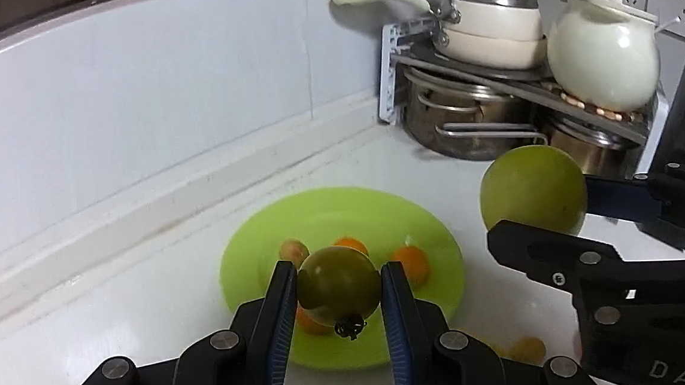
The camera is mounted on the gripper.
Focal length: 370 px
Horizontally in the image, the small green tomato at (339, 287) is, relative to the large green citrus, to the left.
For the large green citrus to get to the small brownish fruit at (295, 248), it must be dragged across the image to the left.
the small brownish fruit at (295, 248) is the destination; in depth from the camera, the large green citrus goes farther
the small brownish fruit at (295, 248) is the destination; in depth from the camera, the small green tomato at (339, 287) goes farther
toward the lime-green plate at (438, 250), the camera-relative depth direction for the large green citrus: farther
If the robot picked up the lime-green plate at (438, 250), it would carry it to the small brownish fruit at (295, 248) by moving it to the left in the frame.
